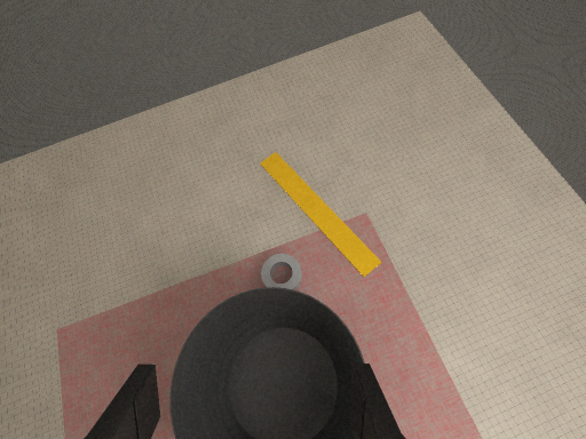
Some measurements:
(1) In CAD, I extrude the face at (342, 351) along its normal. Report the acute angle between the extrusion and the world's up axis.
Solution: 75°
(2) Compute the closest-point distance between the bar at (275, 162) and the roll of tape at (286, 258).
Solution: 0.060 m
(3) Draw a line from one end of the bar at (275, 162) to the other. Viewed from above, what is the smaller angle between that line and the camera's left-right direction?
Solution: 52°
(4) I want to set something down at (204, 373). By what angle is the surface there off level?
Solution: 78°
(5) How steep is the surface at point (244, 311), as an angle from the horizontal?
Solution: 80°
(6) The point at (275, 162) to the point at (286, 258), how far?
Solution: 0.175 m
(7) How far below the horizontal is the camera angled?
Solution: 66°
